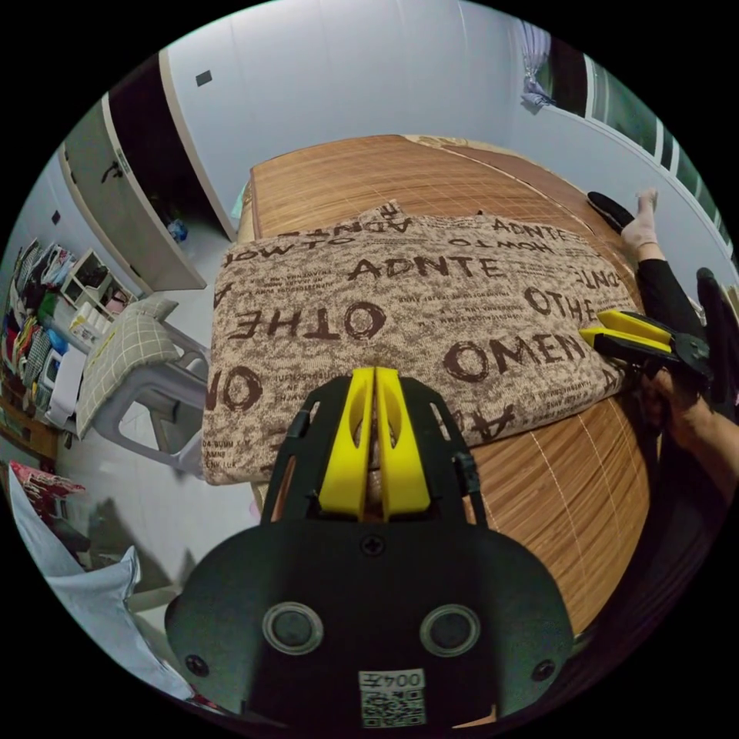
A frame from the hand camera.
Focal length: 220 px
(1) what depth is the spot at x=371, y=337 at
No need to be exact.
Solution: Somewhere near 21 cm.
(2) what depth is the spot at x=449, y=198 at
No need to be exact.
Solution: Somewhere near 38 cm.
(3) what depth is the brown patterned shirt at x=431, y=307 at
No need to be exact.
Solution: Somewhere near 22 cm.
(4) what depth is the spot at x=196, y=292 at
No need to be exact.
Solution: Somewhere near 128 cm.
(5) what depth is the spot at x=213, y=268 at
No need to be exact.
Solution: Somewhere near 137 cm.
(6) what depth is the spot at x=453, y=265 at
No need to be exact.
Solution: Somewhere near 25 cm.
